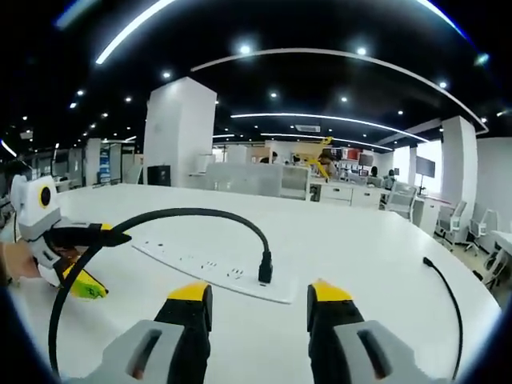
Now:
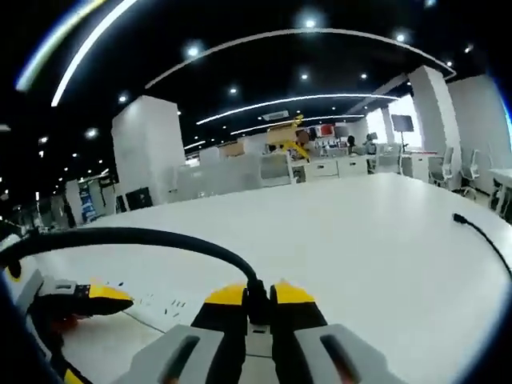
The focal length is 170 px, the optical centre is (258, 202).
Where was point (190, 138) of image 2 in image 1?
[220, 128]
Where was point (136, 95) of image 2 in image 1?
[180, 75]
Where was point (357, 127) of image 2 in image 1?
[382, 159]
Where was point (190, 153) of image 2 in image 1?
[216, 142]
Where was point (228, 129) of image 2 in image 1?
[259, 129]
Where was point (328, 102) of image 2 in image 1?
[361, 128]
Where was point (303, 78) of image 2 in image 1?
[343, 100]
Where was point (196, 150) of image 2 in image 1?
[223, 141]
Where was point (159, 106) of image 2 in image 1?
[200, 91]
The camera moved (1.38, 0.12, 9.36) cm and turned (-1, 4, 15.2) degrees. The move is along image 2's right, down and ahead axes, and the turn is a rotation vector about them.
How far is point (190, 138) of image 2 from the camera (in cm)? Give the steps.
Match in image 1: (220, 128)
Lens distortion: too large to triangulate
Estimated depth ≈ 487.2 cm
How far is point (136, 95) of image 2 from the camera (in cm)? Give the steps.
Match in image 1: (180, 75)
Lens distortion: too large to triangulate
Estimated depth ≈ 190.1 cm
